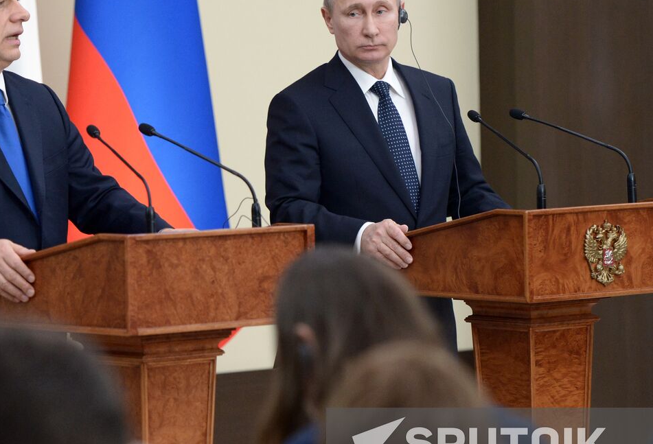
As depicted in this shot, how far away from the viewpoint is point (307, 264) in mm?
3502

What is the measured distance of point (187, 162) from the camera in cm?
975

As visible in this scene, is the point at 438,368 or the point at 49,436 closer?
the point at 49,436

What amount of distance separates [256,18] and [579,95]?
1.83 meters

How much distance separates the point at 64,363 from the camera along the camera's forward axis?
83.3 inches

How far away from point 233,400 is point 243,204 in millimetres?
1139

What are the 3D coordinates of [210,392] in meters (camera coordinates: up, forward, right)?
(-0.43, 6.35, -0.29)

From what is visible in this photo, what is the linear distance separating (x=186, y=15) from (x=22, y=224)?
2970mm

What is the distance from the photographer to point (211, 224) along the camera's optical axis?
9.77 meters

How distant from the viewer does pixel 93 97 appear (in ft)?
31.2

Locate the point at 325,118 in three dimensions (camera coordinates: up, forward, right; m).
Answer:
(0.33, 8.00, 0.00)

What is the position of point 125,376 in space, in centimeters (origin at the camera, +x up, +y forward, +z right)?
(-38, 614, -49)

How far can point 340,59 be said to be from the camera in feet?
27.0

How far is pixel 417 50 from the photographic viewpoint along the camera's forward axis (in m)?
11.9

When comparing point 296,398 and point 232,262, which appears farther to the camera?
point 232,262

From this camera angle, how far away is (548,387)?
7.06 meters

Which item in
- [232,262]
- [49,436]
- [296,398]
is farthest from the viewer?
[232,262]

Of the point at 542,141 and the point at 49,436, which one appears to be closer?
the point at 49,436

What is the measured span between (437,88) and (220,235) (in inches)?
96.1

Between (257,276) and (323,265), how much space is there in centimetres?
267

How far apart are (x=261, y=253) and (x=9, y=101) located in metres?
1.35

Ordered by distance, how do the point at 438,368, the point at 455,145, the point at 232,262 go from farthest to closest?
the point at 455,145
the point at 232,262
the point at 438,368

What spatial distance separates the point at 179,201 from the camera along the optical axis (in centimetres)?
966
